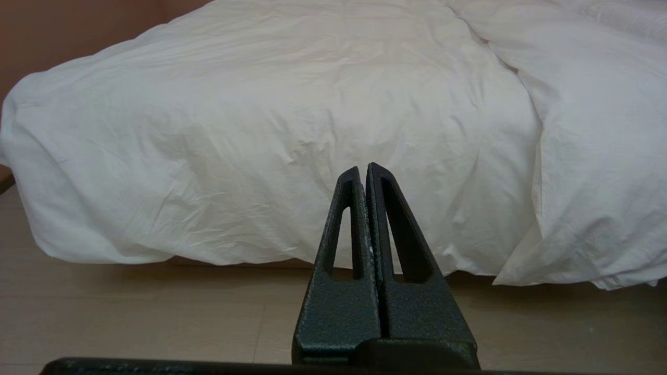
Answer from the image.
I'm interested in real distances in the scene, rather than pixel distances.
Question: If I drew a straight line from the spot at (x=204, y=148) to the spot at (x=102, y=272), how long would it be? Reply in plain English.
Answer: They're about 68.4 cm apart.

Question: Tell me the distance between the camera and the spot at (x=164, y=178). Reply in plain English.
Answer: It's about 74.5 cm away.

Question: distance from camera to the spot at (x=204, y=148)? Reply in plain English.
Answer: I'd say 72.6 cm.

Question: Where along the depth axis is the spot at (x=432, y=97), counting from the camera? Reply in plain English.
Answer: It's about 73.9 cm away.

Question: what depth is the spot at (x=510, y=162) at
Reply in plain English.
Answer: It's roughly 71.2 cm from the lens.

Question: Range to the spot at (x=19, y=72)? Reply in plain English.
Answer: Estimated at 147.1 cm.

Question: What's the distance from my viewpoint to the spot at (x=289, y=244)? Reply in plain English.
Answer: 81.3 cm.

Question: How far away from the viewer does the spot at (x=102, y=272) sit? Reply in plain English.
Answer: That's 108.1 cm.

